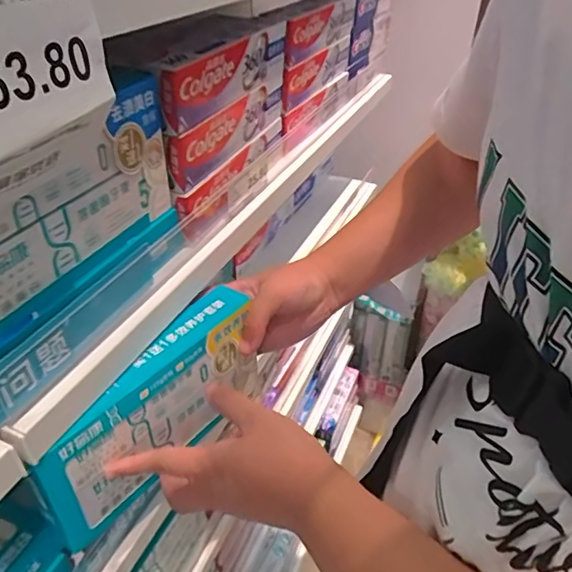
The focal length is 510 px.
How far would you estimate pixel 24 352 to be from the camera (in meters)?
0.312

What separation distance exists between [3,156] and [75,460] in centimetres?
22.3

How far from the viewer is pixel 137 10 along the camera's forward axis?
30.3 centimetres

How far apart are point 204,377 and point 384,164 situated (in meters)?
0.755

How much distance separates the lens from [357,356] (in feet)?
4.769

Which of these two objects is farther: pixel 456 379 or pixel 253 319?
pixel 253 319

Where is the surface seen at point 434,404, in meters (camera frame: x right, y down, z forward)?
(0.096, 0.076, 0.330)

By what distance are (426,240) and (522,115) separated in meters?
0.245

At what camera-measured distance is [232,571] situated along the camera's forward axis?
2.896 feet

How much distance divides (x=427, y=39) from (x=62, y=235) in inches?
33.40

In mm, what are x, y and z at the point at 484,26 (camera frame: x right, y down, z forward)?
(143, -187, 368)

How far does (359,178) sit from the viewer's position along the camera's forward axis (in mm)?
1073

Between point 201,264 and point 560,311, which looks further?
point 201,264

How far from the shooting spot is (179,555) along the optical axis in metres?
0.641

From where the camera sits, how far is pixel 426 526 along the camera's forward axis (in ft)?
1.025

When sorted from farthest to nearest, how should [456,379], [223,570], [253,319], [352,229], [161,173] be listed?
[223,570], [352,229], [253,319], [161,173], [456,379]

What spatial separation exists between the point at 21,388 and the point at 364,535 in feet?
0.732

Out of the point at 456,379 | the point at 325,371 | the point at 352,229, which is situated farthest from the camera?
the point at 325,371

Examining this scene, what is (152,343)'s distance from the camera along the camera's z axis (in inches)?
16.47

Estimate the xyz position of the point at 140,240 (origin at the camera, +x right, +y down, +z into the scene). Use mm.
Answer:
(-118, -37, 416)

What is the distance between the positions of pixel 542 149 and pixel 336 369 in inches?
42.84

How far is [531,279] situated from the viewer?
256 mm

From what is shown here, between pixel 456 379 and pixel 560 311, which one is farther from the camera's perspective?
pixel 456 379
